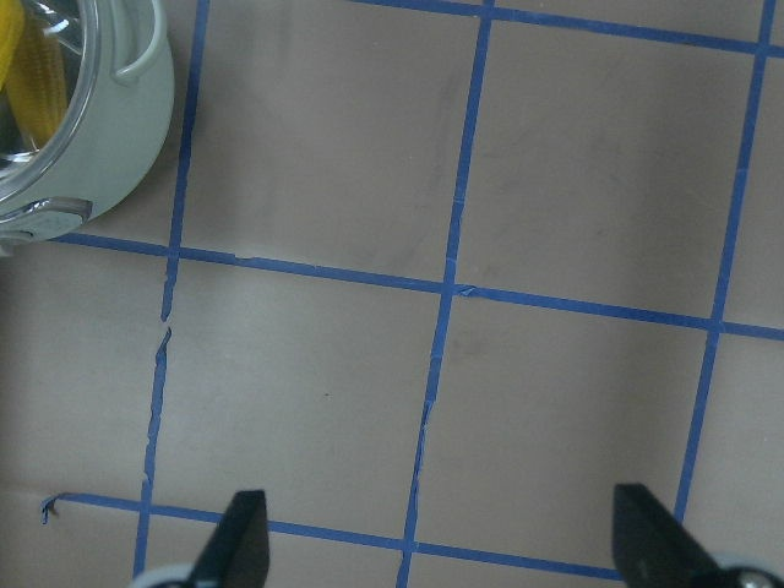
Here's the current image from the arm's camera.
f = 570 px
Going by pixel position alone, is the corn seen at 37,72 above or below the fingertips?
Above

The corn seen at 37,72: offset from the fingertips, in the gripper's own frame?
Left by 284 millimetres, up by 197 millimetres and forward by 285 millimetres

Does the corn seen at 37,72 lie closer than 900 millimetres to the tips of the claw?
Yes

